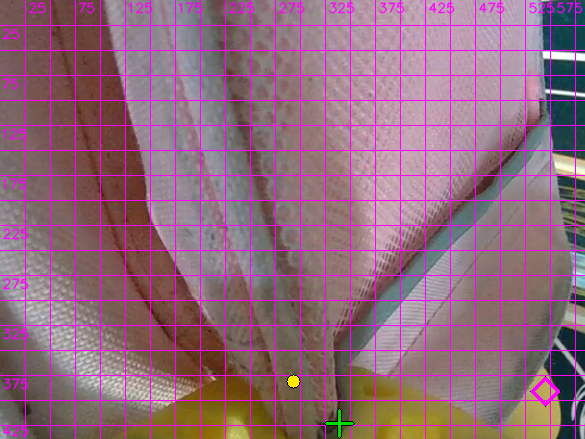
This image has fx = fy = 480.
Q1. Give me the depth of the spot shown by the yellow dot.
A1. Approx. 7.3 cm

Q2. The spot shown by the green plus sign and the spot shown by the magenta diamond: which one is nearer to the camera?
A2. The spot shown by the green plus sign

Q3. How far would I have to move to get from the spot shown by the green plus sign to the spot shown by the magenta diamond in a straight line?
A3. Approx. 85.3 cm

